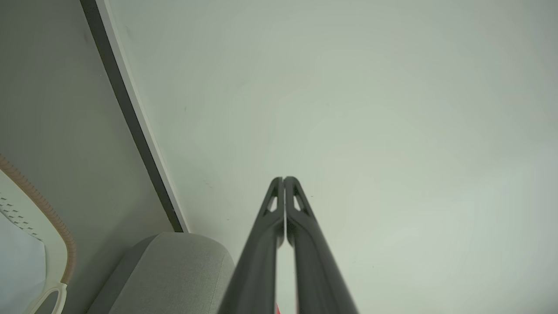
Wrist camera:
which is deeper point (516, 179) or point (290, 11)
Point (516, 179)

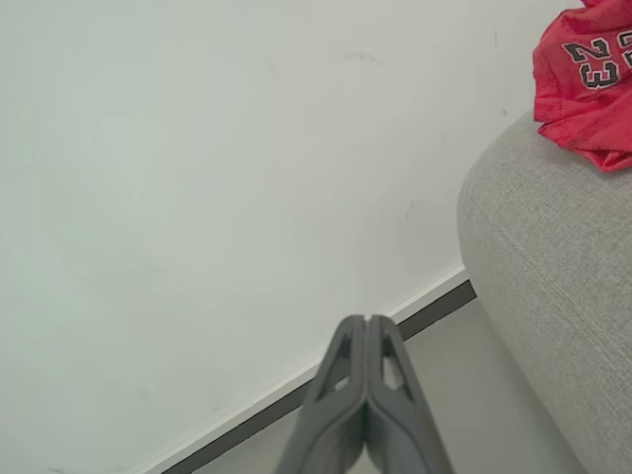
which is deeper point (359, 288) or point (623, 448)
Point (359, 288)

